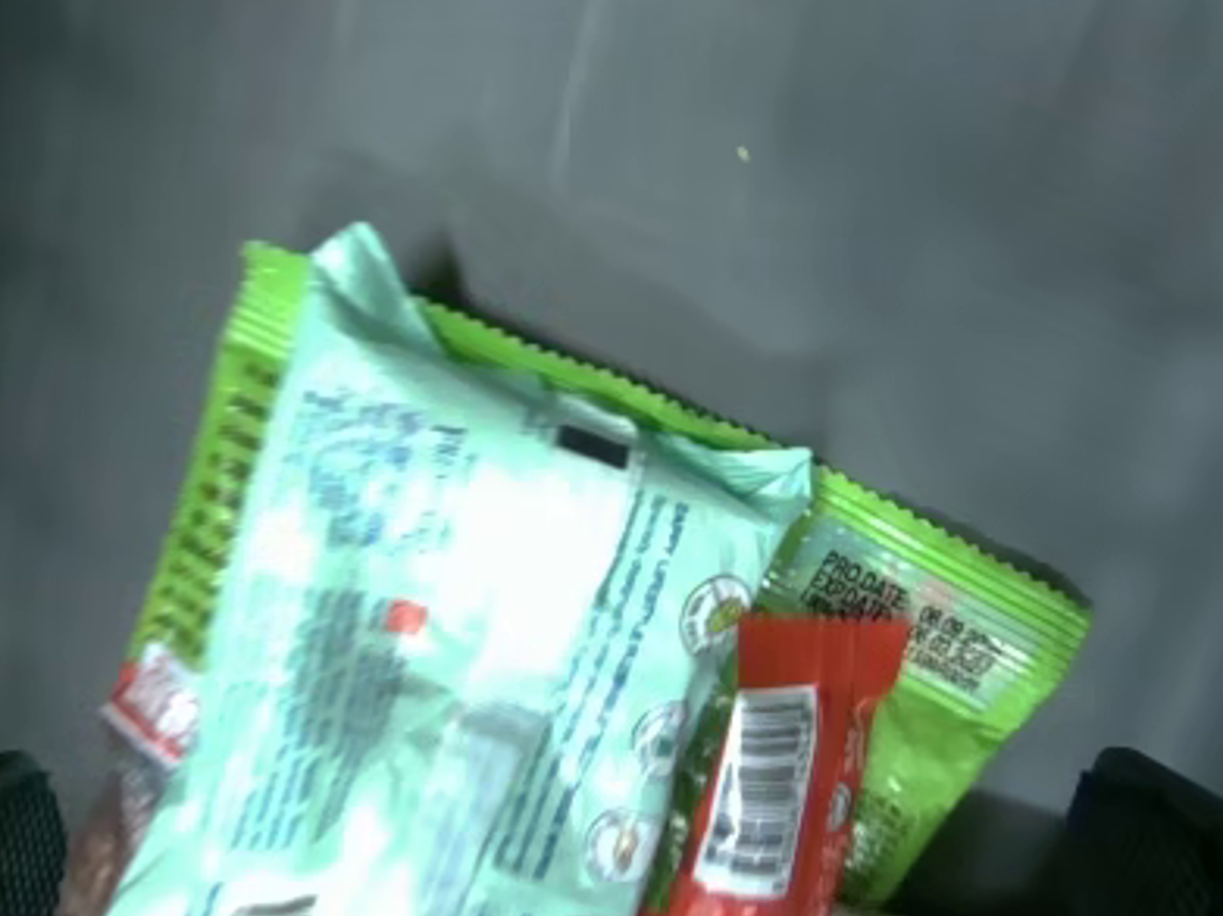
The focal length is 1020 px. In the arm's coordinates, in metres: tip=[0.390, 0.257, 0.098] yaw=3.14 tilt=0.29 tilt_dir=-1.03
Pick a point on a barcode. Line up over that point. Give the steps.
Barcode: pixel (767, 754)
Spot straight below the gripper: (620, 614)
Error right in the image ≈ 0.022 m
Error up in the image ≈ -0.023 m
Image right, in the arm's axes = (cos(yaw), sin(yaw)) = (cos(3.14), sin(3.14)) = (-1.000, 0.002)
Image up, in the arm's axes = (-sin(yaw), cos(yaw)) = (-0.002, -1.000)
Move = error right * image right + error up * image up = 0.022 * (-1.000, 0.002) + (-0.023) * (-0.002, -1.000) = (-0.022, 0.023) m
New position = tip + move = (0.390, 0.257) + (-0.022, 0.023) = (0.368, 0.280) m
Length of the move = sqrt((-0.022)^2 + 0.023^2) = 0.032 m
Lined up before the move (within 0.02 m)? 0.032 >= 0.02, so no
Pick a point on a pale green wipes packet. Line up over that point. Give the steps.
Pale green wipes packet: pixel (495, 567)
Spot straight below the gripper: (620, 614)
Error right in the image ≈ -0.017 m
Error up in the image ≈ 0.007 m
Image right, in the arm's axes = (cos(yaw), sin(yaw)) = (cos(3.14), sin(3.14)) = (-1.000, 0.002)
Image up, in the arm's axes = (-sin(yaw), cos(yaw)) = (-0.002, -1.000)
Move = error right * image right + error up * image up = -0.017 * (-1.000, 0.002) + 0.007 * (-0.002, -1.000) = (0.017, -0.007) m
New position = tip + move = (0.390, 0.257) + (0.017, -0.007) = (0.407, 0.250) m
Length of the move = sqrt(0.017^2 + (-0.007)^2) = 0.018 m
Lined up before the move (within 0.02 m)? 0.018 < 0.02, so yes
